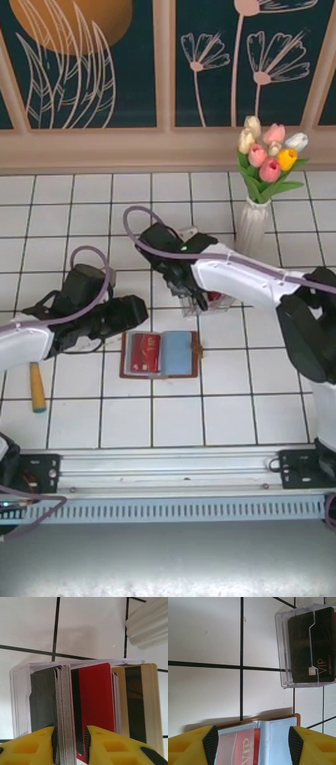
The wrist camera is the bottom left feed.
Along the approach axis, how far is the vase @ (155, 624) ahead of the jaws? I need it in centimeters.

Roughly 9.9cm.

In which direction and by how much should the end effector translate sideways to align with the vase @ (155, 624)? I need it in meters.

Right: 0.096m.

